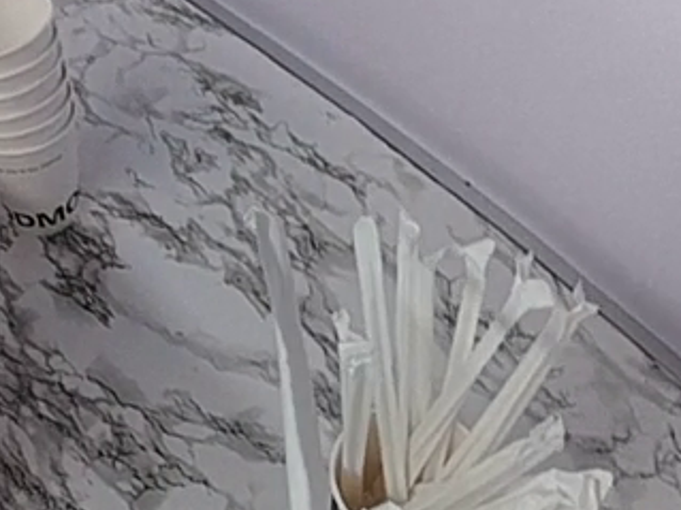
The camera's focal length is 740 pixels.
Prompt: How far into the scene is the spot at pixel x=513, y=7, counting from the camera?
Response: About 56 centimetres

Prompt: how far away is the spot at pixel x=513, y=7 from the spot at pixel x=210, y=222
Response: About 31 centimetres

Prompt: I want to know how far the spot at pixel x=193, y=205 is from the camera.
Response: About 63 centimetres

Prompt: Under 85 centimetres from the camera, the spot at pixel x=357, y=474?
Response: Yes

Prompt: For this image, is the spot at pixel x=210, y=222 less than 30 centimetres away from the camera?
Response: No

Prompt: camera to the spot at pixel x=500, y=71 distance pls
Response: About 60 centimetres

